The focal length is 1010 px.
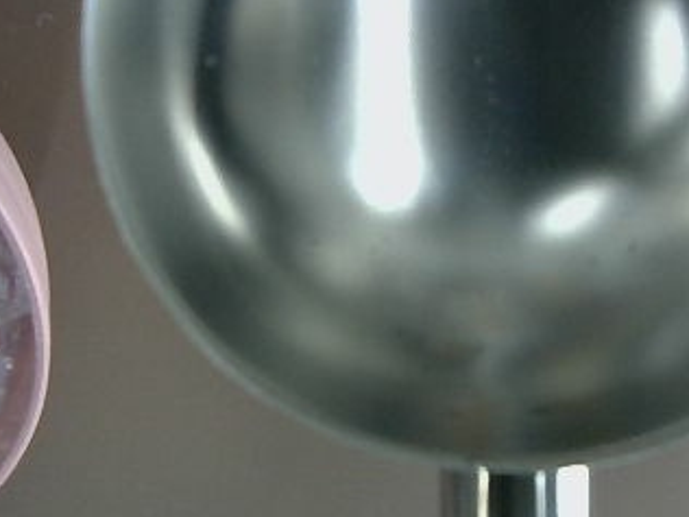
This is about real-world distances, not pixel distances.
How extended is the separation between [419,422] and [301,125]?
0.114 ft

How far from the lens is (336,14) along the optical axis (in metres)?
0.109

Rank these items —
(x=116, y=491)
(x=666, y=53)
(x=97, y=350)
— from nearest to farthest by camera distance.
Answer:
1. (x=666, y=53)
2. (x=97, y=350)
3. (x=116, y=491)

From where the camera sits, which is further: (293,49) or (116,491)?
(116,491)

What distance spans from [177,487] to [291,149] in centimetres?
36.2

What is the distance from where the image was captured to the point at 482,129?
0.355 ft

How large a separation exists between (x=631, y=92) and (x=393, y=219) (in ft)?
0.094

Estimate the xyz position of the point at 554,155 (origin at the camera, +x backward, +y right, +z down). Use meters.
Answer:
(-0.108, 0.023, -0.011)

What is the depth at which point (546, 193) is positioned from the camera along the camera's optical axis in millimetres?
108

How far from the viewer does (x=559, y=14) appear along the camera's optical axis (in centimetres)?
10.7

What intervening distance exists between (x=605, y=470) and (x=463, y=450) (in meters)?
0.376

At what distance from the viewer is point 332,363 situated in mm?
112

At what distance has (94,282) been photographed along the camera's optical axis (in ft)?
1.293

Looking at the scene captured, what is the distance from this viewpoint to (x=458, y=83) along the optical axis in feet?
0.353

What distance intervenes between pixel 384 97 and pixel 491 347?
0.096ft

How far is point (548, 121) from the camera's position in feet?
0.355

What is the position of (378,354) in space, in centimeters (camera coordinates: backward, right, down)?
(-11.1, 0.4, 1.1)

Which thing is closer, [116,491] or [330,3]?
[330,3]

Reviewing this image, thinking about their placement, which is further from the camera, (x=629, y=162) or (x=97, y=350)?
(x=97, y=350)

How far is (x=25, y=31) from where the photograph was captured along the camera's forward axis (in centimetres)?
34.4

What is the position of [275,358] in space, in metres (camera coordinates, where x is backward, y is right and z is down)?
(-0.112, -0.007, 0.011)

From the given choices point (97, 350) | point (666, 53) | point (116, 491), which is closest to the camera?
point (666, 53)

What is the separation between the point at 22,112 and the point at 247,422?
157 mm
